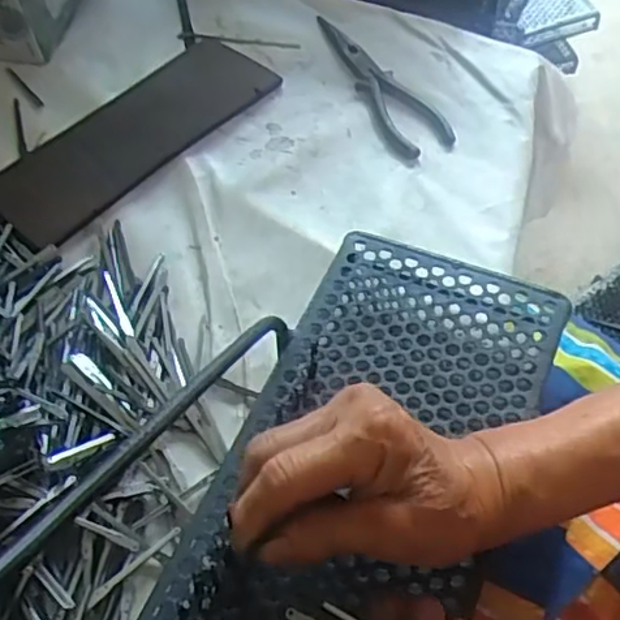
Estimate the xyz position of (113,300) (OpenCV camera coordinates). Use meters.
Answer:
(-0.138, -0.007, 0.522)

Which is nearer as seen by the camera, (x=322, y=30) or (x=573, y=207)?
(x=322, y=30)

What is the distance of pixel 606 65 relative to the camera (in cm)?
158.1

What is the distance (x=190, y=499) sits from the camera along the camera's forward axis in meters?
0.447

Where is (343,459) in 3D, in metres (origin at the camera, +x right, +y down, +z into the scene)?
(0.013, 0.059, 0.292)

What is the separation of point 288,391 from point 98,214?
0.828ft

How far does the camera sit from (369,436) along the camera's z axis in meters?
0.293

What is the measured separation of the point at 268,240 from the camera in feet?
1.847

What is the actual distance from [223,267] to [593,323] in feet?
2.333

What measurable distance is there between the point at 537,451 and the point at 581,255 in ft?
3.217

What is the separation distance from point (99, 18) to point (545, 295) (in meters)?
0.520

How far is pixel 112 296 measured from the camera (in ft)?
1.726

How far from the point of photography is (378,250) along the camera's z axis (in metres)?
0.479

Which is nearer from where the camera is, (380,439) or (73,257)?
(380,439)

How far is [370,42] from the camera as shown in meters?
0.685

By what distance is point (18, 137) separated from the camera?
61.6 cm

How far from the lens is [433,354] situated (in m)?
0.433

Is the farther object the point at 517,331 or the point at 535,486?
the point at 517,331

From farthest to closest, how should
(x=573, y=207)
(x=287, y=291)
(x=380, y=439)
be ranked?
(x=573, y=207) → (x=287, y=291) → (x=380, y=439)

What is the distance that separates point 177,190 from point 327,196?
4.65 inches

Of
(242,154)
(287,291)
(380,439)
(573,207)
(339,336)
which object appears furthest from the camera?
(573,207)

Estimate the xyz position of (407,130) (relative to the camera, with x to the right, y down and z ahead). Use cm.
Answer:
(8.2, -15.1, 62.6)

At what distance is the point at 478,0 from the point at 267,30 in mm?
273
